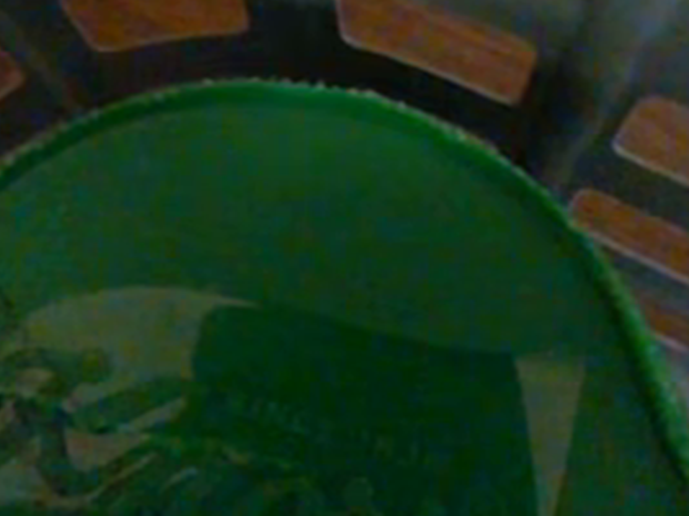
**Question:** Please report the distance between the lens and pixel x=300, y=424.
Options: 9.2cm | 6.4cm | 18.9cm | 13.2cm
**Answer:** 6.4cm

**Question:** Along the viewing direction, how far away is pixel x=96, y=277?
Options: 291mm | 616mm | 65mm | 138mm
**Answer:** 65mm

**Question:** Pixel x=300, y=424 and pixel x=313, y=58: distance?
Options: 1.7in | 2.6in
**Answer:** 1.7in

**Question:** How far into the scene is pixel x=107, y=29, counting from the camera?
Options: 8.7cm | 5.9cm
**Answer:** 8.7cm

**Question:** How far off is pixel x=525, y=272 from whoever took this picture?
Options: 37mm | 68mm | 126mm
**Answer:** 68mm

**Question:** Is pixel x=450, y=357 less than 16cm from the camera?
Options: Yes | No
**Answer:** Yes

